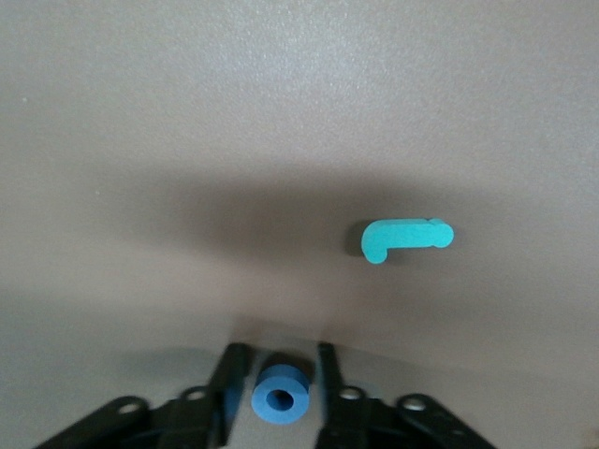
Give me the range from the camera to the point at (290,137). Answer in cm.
That's 13.3 cm.
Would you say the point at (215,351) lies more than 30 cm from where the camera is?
Nope.
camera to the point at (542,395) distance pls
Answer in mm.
Around 160 mm.
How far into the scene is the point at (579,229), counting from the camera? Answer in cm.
The point at (579,229) sits about 14.1 cm away.
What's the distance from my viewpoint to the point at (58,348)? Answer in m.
Looks like 0.157 m.
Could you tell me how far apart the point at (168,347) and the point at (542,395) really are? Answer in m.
About 0.166 m.
